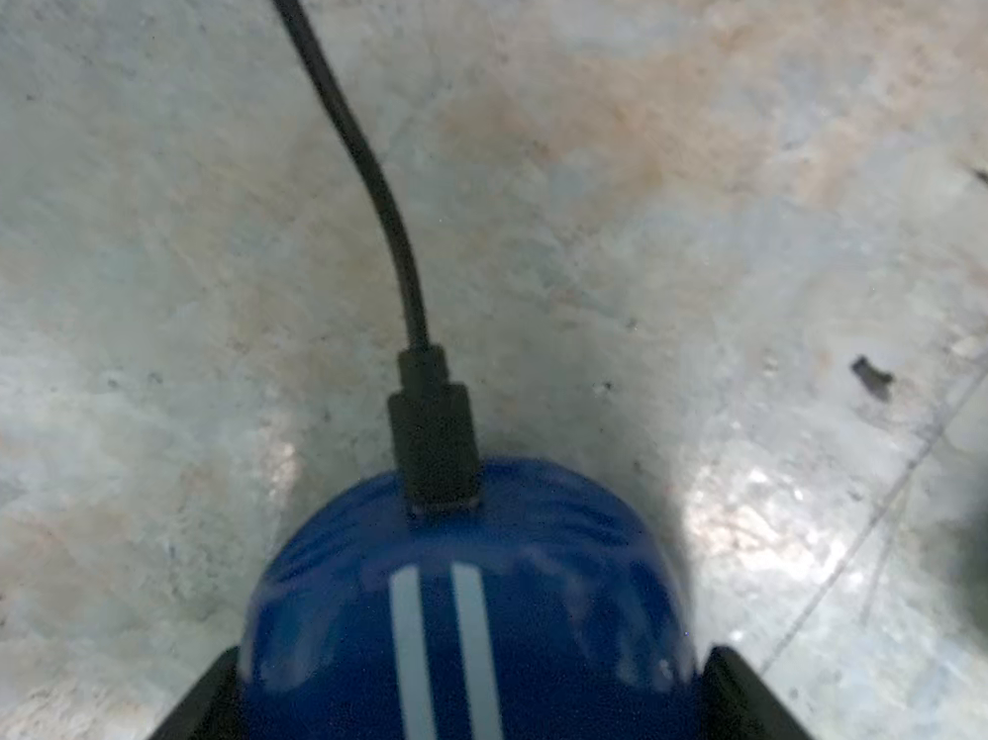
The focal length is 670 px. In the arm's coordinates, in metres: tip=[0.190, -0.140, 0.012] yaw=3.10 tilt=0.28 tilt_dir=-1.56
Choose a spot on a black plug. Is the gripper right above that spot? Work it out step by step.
Black plug: at (435, 439)
Where the gripper would land: (474, 671)
Gap right in the image ≈ -0.004 m
Gap up in the image ≈ 0.035 m
Image right, in the arm's axes = (cos(yaw), sin(yaw)) = (cos(3.10), sin(3.10)) = (-0.999, 0.042)
Image up, in the arm's axes = (-sin(yaw), cos(yaw)) = (-0.042, -0.999)
Move = gap right · image right + gap up · image up = -0.004 · (-0.999, 0.042) + 0.035 · (-0.042, -0.999) = (0.003, -0.035) m
New position = tip + move = (0.190, -0.140) + (0.003, -0.035) = (0.193, -0.175) m
Length of the move = √(0.003² + (-0.035)²) = 0.035 m
Lined up (within 0.02 m)? 0.035 ≥ 0.02, so no
